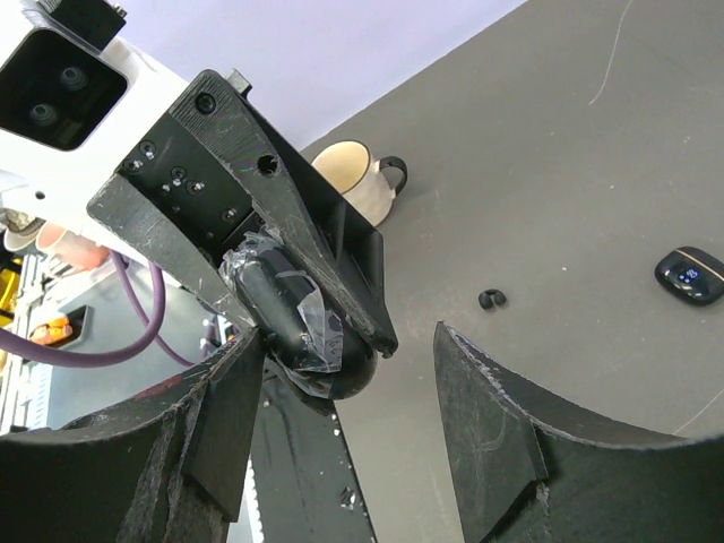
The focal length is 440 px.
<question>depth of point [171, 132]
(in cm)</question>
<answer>The depth is 17.3 centimetres.</answer>
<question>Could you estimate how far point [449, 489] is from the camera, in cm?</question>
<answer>It's about 40.7 centimetres away.</answer>
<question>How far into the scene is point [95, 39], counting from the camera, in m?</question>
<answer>Roughly 0.164 metres.</answer>
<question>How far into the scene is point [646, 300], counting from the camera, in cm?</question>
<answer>Estimated at 40.7 centimetres.</answer>
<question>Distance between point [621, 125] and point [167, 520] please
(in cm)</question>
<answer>57.7 centimetres</answer>
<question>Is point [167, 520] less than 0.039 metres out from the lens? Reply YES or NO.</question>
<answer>NO</answer>
